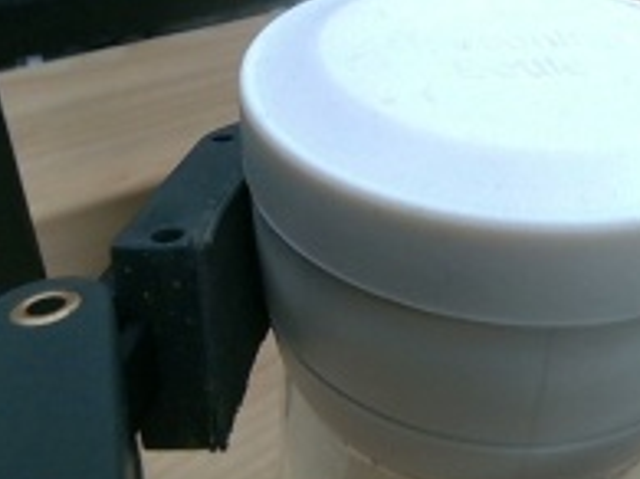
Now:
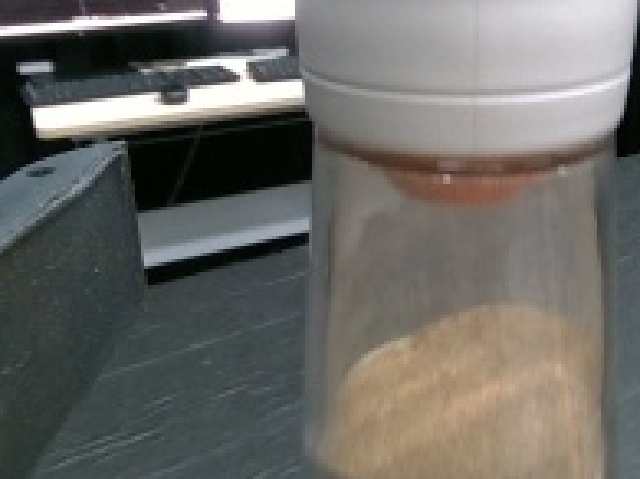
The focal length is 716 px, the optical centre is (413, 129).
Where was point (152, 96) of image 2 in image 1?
out of view
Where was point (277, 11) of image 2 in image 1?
out of view
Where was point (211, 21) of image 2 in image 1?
out of view
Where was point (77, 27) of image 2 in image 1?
out of view
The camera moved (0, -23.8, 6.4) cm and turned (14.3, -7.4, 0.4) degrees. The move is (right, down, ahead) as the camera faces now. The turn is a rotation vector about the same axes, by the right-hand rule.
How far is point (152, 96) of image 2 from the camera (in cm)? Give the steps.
In image 1: out of view, so can't triangulate
Depth ~ 136.7 cm
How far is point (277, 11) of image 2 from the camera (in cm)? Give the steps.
In image 1: out of view, so can't triangulate
Depth ~ 174.8 cm
